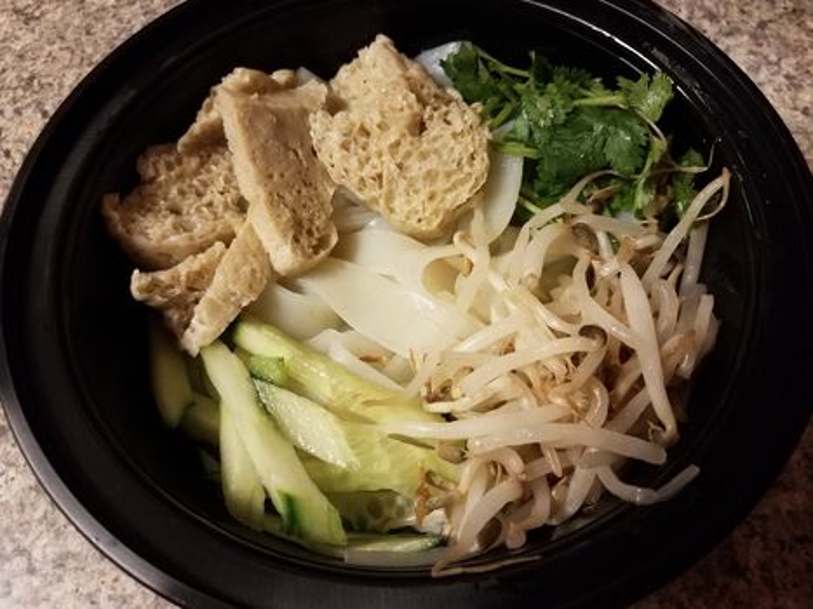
The depth at the flat rice noodle at x=385, y=307 is 33.9 centimeters.
In this image, the depth of the spot at pixel x=295, y=44 is roughly 36.7 centimeters.
The flat rice noodle at x=385, y=307 lies at a distance from the pile of bean sprouts at x=564, y=366 of about 4.9 centimeters.
Seen from the camera, the cilantro sprig at x=578, y=129 lies at a depth of 34.5 centimeters.
Looking through the camera, the pile of bean sprouts at x=564, y=366 is about 31.3 centimeters away.
distance from the cucumber slice at x=328, y=378 to the cilantro sprig at x=578, y=129 is roughly 8.7 centimeters
The cucumber slice at x=328, y=378 lies at roughly 32.3 centimeters from the camera.
